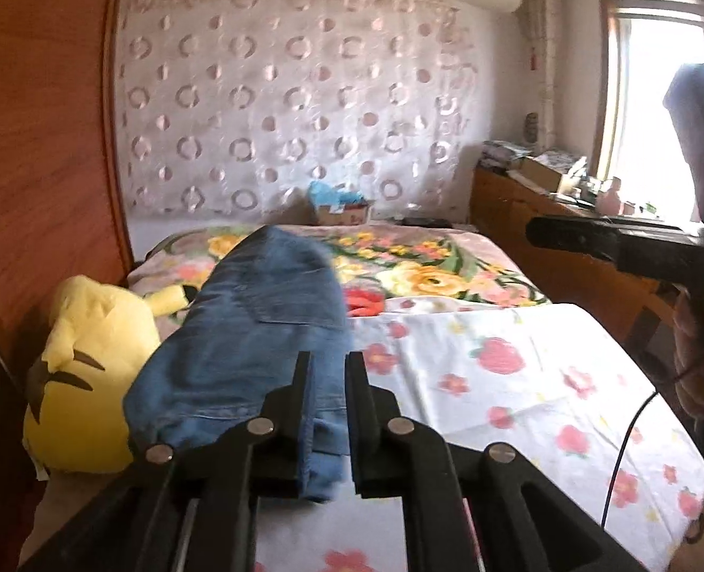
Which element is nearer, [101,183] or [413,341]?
[413,341]

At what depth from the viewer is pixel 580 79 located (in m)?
1.42

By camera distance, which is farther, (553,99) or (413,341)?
(553,99)

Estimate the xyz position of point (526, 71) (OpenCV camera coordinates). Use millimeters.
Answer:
(1346, -1584, 1818)

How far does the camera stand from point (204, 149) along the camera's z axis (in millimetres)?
1693

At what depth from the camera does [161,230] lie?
1.88m

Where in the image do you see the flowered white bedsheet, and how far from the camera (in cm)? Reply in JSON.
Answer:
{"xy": [520, 367], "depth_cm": 40.2}

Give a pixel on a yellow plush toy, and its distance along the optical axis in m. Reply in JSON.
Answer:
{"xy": [82, 367], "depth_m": 0.371}

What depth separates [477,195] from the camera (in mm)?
2202

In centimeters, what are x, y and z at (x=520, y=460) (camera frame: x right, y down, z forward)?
(4.2, 4.3, 6.5)

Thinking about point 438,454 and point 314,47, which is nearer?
point 438,454

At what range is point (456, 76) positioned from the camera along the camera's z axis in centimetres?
177.4

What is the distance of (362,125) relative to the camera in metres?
1.86

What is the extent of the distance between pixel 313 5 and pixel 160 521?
7.033ft

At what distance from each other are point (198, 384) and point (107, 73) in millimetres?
1071

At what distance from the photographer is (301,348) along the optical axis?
277 millimetres

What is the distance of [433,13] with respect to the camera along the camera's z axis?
151.1 cm

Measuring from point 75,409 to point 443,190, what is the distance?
2289 millimetres

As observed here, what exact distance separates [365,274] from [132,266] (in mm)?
875

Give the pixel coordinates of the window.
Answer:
[664, 105]
